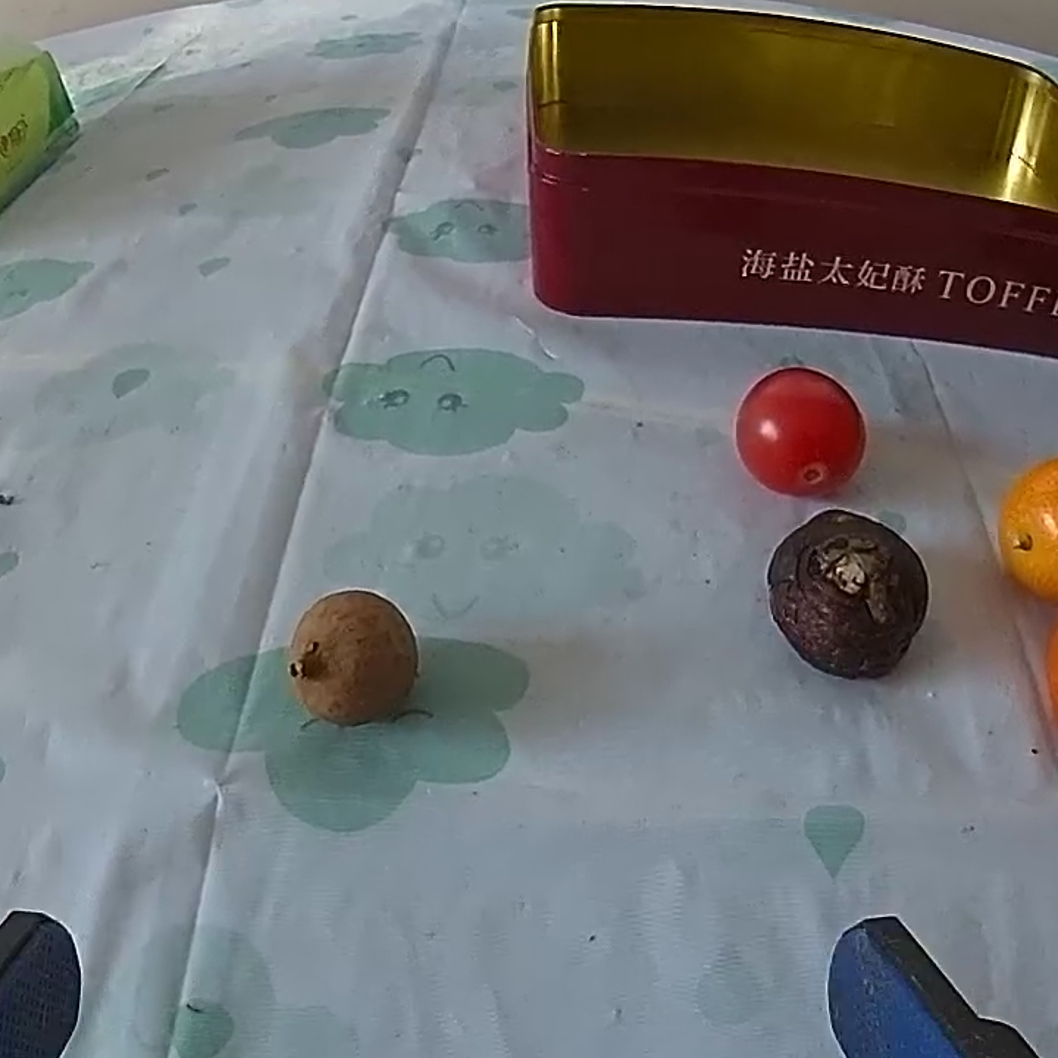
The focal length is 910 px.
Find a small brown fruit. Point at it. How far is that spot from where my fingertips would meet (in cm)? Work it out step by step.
Where the fingertips would meet: pixel (451, 891), depth: about 13.1 cm
Small brown fruit: pixel (354, 647), depth: about 16.3 cm
Forward = object depth - fingertip depth = 16.3 - 13.1 = 3.2 cm
Right of the fingertips: about -1.7 cm
Down from the fingertips: about -3.6 cm
Straight-line distance = sqrt(forward^2 + right^2 + down^2) = sqrt(3.2^2 + (-1.7)^2 + (-3.6)^2) = 5.1 cm
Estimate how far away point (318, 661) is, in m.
0.16
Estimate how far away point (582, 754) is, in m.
0.17
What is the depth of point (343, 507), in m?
0.21
